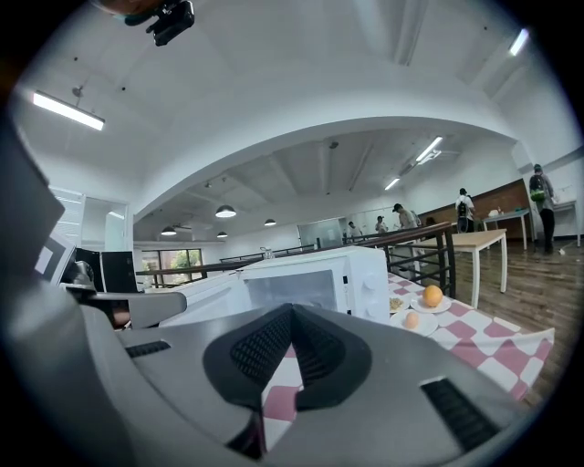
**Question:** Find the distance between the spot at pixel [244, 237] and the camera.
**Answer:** 452.4 cm from the camera.

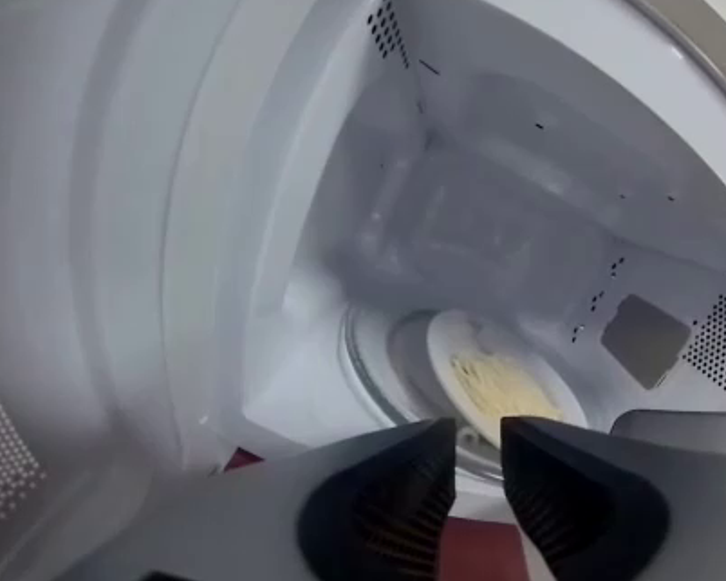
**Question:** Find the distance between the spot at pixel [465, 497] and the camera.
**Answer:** 11.1 cm from the camera.

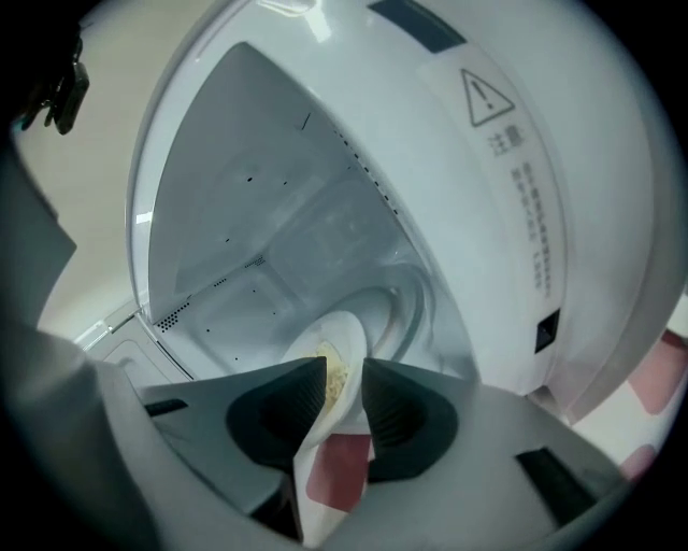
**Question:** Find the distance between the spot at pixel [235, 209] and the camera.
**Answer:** 15.4 cm from the camera.

